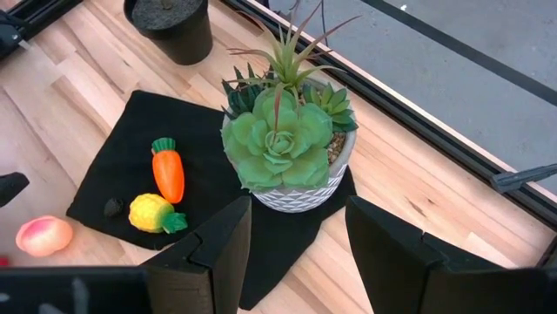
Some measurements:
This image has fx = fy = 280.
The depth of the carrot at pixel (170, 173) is 37.9 cm.
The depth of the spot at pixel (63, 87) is 49.8 cm.
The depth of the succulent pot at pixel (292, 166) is 24.6 cm.
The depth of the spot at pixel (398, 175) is 38.8 cm.
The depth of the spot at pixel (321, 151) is 24.3 cm.
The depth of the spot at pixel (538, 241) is 34.5 cm.
